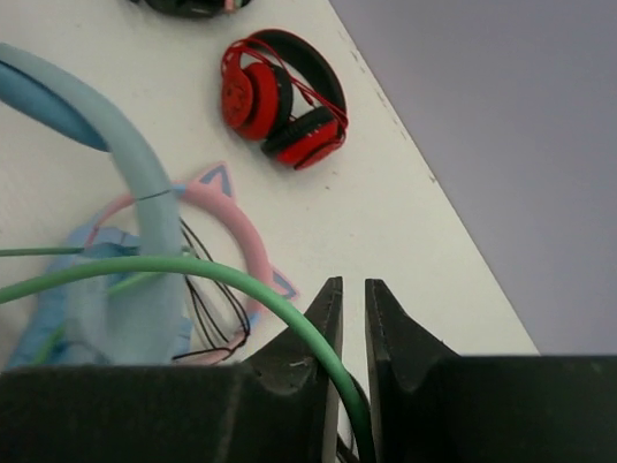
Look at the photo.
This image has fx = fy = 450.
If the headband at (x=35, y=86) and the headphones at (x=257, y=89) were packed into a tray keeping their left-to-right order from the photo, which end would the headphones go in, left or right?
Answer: right
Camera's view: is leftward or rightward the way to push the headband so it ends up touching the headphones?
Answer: rightward
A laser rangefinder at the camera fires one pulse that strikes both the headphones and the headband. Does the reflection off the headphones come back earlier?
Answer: no
